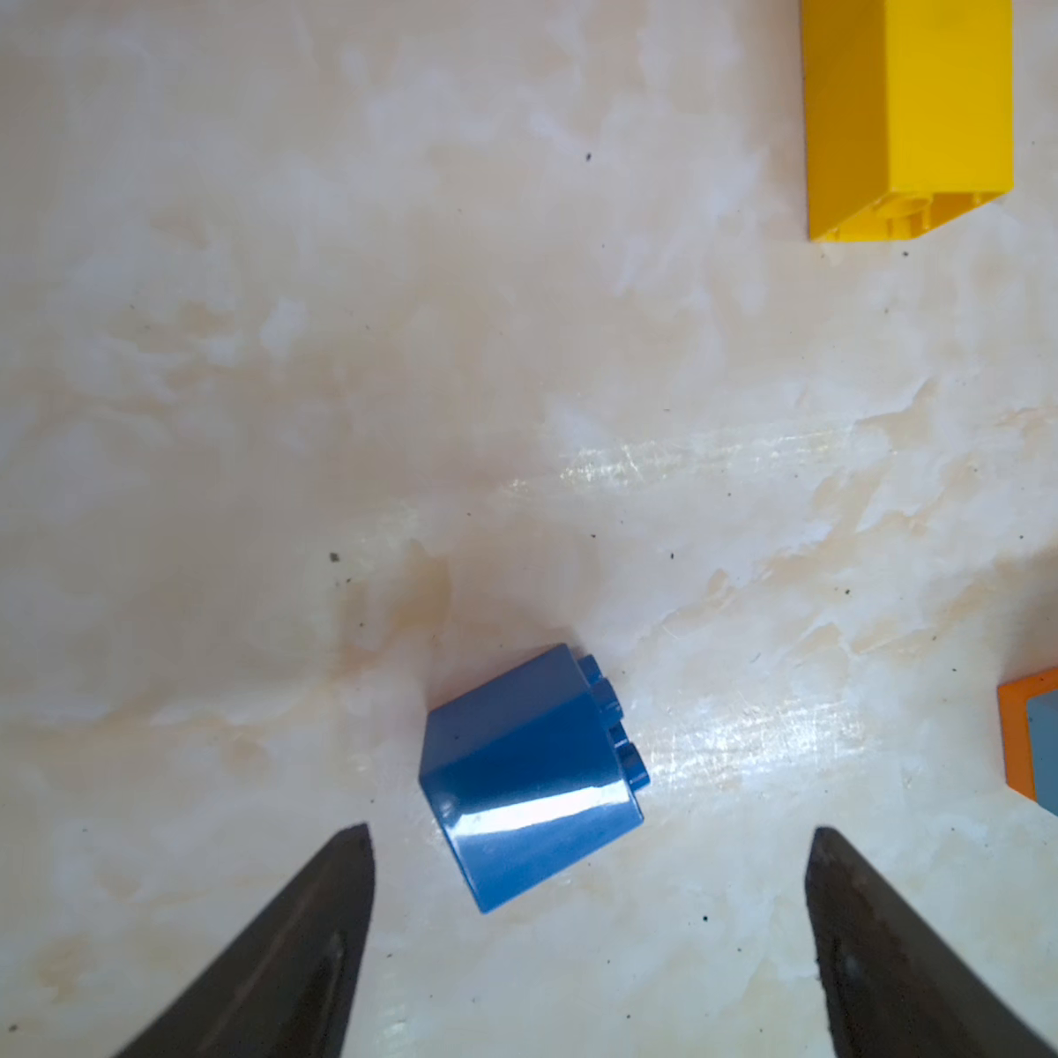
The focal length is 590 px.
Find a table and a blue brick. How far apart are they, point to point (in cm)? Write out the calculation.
Table: pixel (122, 367), depth ≈ 12.9 cm
Blue brick: pixel (528, 779), depth ≈ 12.1 cm
Difference across the image ≈ 12.0 cm
Depth difference = 12.9 - 12.1 = 0.8 cm
Straight-line distance = √(difference across the image² + depth difference²) = √(12.0² + 0.8²) = 12.0 cm
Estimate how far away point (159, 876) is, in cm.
13.9
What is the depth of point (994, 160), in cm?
13.2
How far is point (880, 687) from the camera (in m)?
0.174
